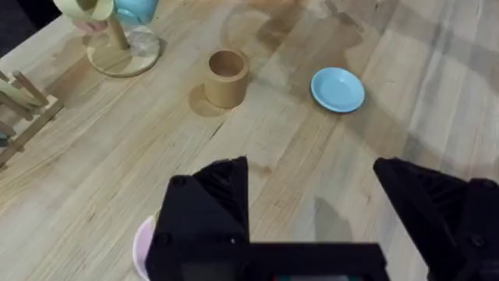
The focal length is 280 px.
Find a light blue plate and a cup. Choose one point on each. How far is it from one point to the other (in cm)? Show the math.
Light blue plate: pixel (337, 88), depth ≈ 42.1 cm
Cup: pixel (136, 11), depth ≈ 32.8 cm
Offset across the image ≈ 27.1 cm
Depth offset = 42.1 − 32.8 = 9.3 cm
Straight-line distance = √(offset across the image² + depth offset²) = √(27.1² + 9.3²) = 28.7 cm
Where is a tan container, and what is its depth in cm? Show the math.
Position in the image: (228, 69)
Opposite edges: (223, 108), (229, 50)
Size in pixels = √((229 − 223)² + (108 − 50)²) = 58 px
Physical size ≈ 7.5 cm
Distance = focal length × physical size / size in pixels = 280 × 7.5 / 58 = 36.2 cm
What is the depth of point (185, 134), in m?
0.368
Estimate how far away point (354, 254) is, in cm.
11.6
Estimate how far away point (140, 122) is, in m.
0.370
